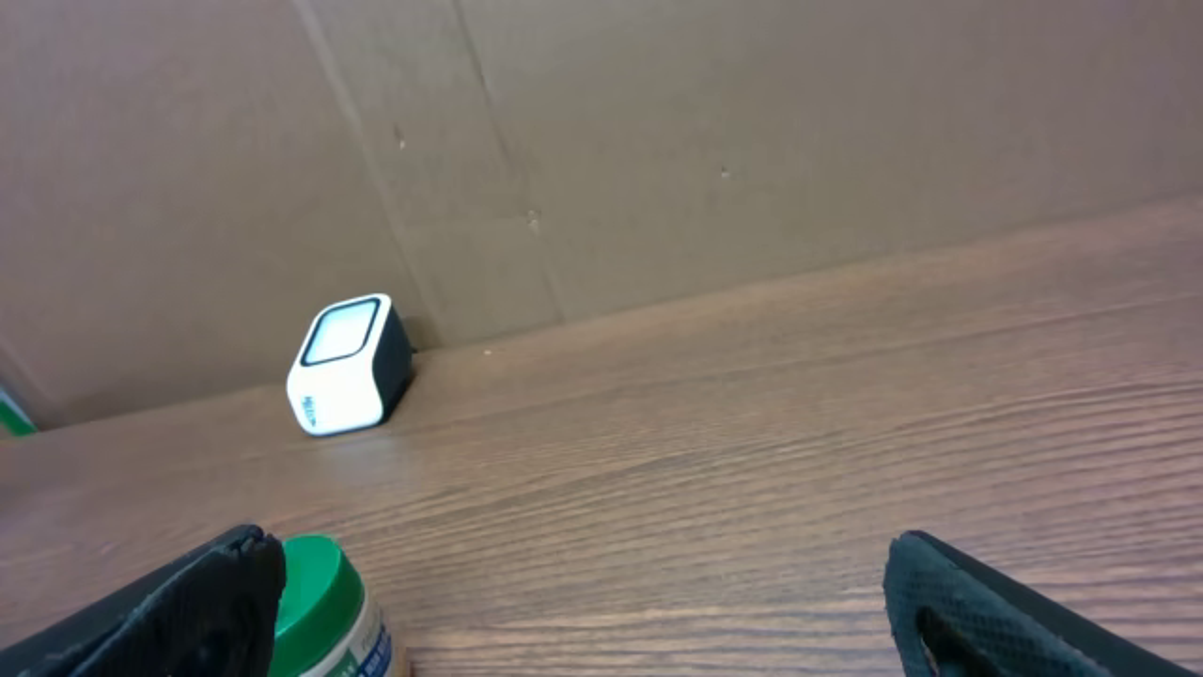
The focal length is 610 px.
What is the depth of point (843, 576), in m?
0.290
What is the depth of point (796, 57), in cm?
51.5
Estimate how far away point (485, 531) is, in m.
0.393
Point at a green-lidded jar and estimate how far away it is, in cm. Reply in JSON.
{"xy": [331, 632], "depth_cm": 25.4}
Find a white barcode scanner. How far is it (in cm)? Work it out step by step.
Pixel: (348, 377)
Endpoints: (288, 381), (410, 350)
Span in pixels = sqrt((410 - 288)^2 + (381 - 350)^2) = 126 px
Real span ≈ 11.8 cm
Distance from the camera = focal length * real span / span in pixels = 610 * 11.8 / 126 = 57.1 cm
